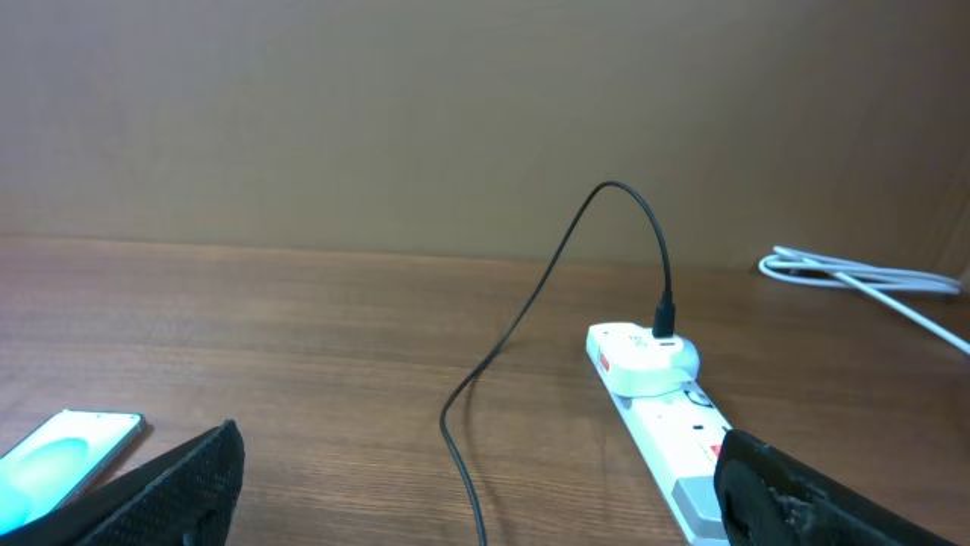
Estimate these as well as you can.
1. how much distance between gripper fingers and the white adapter at x=647, y=366
about 28.2 centimeters
2. Next target the phone: what gripper-frame move gets the fingertips there?
left 27.4 centimeters, down 17.0 centimeters and forward 16.2 centimeters
